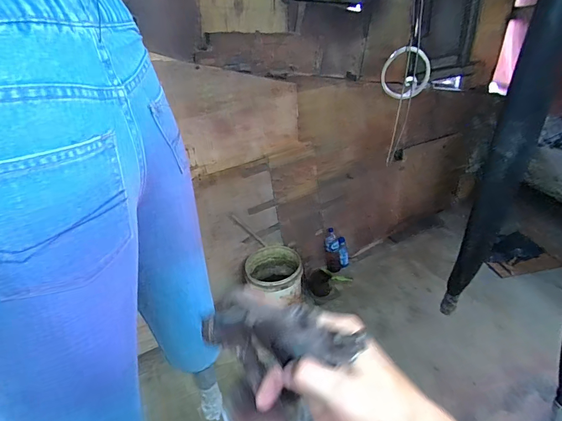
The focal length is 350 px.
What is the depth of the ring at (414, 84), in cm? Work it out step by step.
Endpoints: (405, 45), (405, 100)
Physical size ≈ 9.7 cm
Apparent size = 100 - 45 = 55 px
Depth = focal length * physical size / apparent size = 350 * 9.7 / 55 = 61.7 cm
